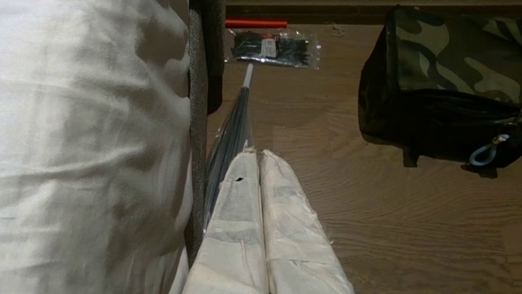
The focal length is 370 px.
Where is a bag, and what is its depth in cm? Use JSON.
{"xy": [471, 77], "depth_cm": 62.8}
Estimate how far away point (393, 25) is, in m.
0.674
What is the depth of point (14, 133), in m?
0.165
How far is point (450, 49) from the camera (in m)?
0.646
